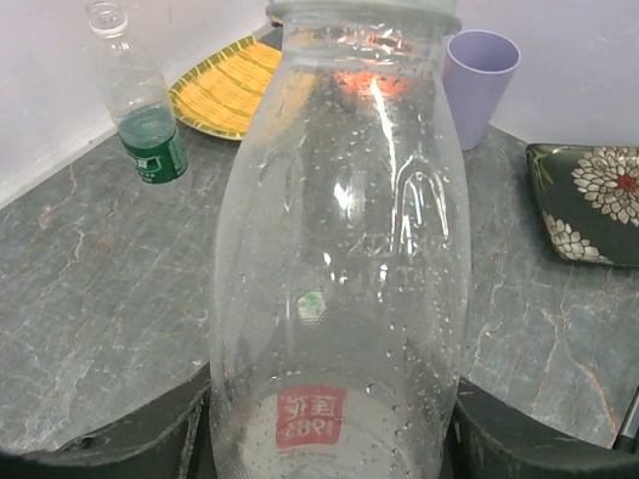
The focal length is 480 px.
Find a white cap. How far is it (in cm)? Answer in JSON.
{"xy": [108, 21], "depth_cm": 40.4}
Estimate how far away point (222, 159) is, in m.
0.625
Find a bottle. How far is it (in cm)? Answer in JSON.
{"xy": [133, 85], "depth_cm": 44.4}
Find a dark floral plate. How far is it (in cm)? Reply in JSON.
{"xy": [616, 207], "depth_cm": 59.2}
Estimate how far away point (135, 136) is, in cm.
48.3
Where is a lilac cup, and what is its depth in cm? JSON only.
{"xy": [481, 60], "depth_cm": 58.8}
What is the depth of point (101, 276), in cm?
52.5
